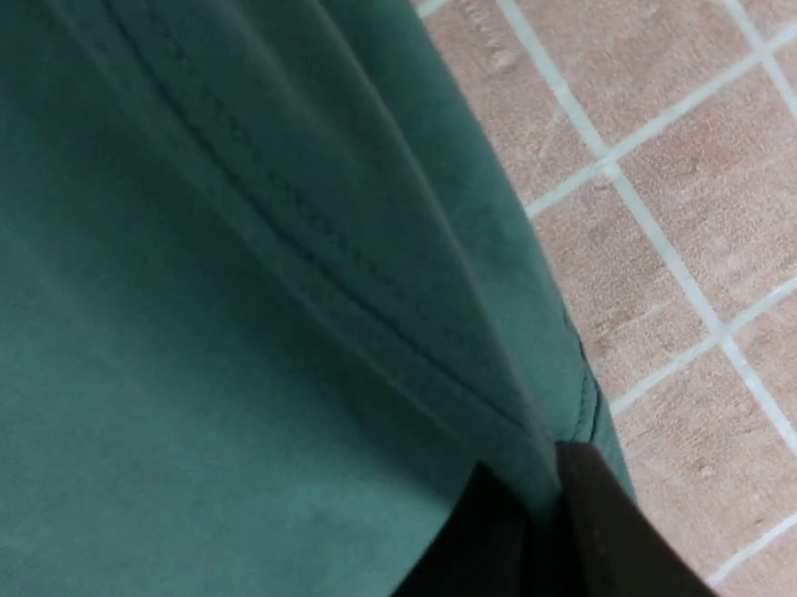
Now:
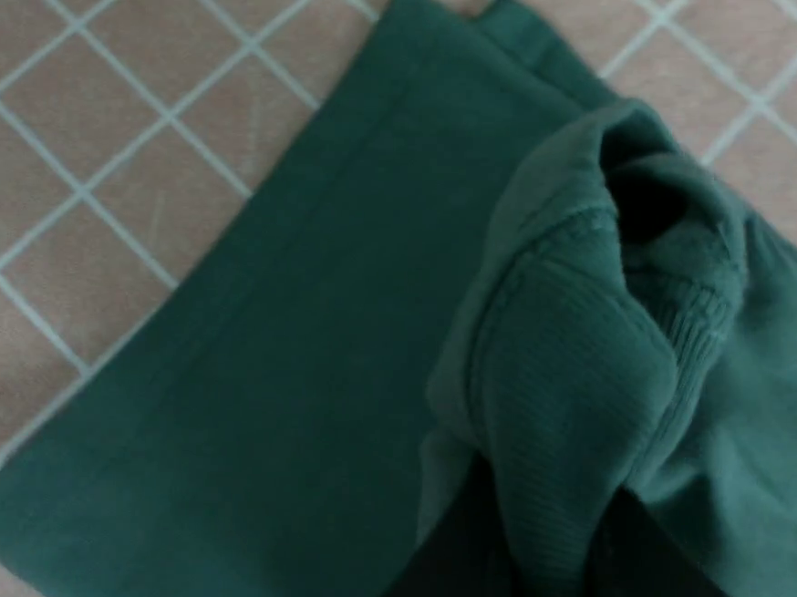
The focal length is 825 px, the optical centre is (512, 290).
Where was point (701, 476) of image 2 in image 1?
out of view
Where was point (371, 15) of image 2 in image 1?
out of view
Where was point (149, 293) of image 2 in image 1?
out of view
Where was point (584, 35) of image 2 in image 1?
out of view
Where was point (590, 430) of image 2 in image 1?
moved
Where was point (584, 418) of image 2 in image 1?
moved
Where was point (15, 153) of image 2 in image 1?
out of view
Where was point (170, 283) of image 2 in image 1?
out of view
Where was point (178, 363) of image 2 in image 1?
out of view
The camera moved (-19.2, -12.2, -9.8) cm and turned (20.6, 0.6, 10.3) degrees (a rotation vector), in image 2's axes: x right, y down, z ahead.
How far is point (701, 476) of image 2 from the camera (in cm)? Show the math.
Match in image 1: out of view, so can't triangulate
Depth by eye ≈ 26.5 cm
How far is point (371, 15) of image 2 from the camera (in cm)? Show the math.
Match in image 1: out of view, so can't triangulate
Depth by eye ≈ 30.7 cm
